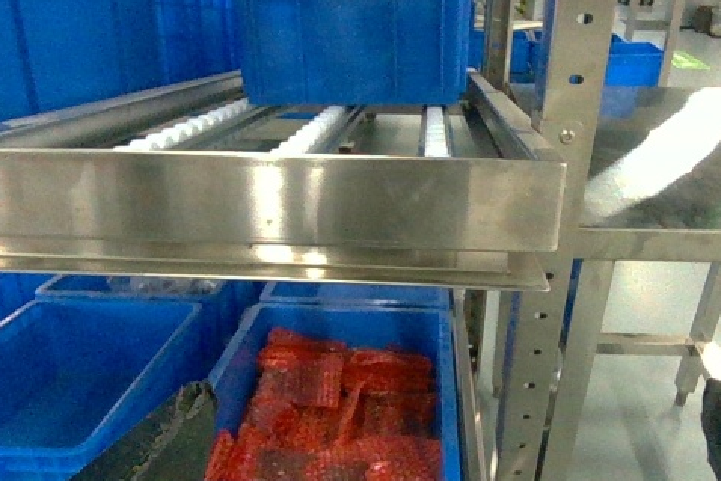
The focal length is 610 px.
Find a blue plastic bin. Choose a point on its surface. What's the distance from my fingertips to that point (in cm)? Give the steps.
Where the fingertips would meet: pixel (455, 408), depth ≈ 10.1 cm
Blue plastic bin: pixel (368, 39), depth ≈ 84.2 cm
Ahead = object depth - fingertip depth = 84.2 - 10.1 = 74.1 cm
Right of the fingertips ≈ -5.4 cm
Down from the fingertips ≈ -34.6 cm
Total distance = √(ahead² + right² + down²) = √(74.1² + (-5.4)² + (-34.6)²) = 82.0 cm
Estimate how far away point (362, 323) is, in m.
1.080
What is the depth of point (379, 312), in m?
1.075
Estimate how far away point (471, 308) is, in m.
1.415
